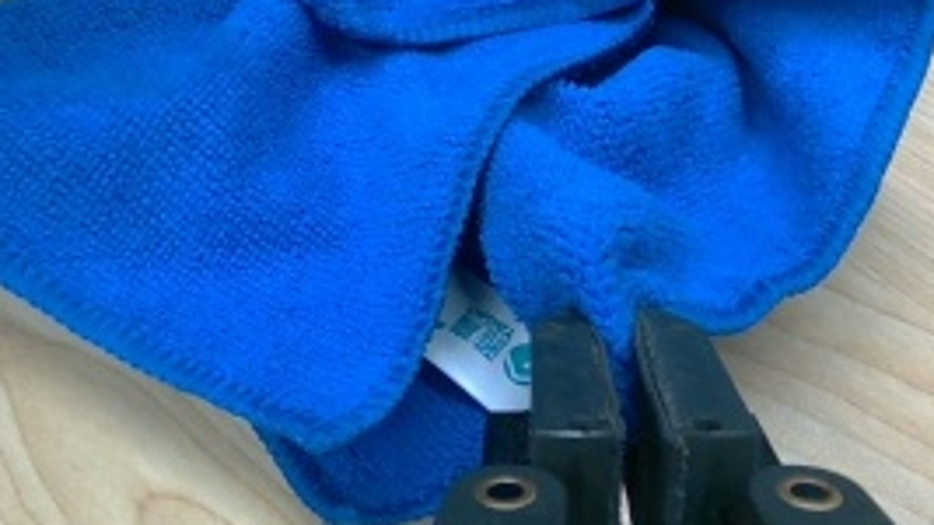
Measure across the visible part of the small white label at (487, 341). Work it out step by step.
Actual size ~ 1.4 cm
Edge pixels: (456, 379), (512, 312)
Apparent size = sqrt((512 - 456)**2 + (379 - 312)**2) = 87 px
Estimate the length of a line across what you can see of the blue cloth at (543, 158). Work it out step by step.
Actual size ~ 14.7 cm
Edge pixels: (41, 305), (931, 46)
Apparent size = sqrt((931 - 41)**2 + (305 - 46)**2) = 927 px
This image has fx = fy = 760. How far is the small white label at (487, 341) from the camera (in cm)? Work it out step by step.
Distance = focal length * actual size / apparent size = 760 * 1.4 / 87 = 12.2 cm
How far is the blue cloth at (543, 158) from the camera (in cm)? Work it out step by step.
Distance = focal length * actual size / apparent size = 760 * 14.7 / 927 = 12.1 cm
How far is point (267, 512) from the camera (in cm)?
13.8
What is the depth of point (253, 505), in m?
0.139
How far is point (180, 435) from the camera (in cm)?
14.7
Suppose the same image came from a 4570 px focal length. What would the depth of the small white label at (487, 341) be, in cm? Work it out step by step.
Distance = focal length * actual size / apparent size = 4570 * 1.4 / 87 = 73.5 cm
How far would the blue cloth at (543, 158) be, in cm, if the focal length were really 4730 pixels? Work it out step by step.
Distance = focal length * actual size / apparent size = 4730 * 14.7 / 927 = 75.0 cm
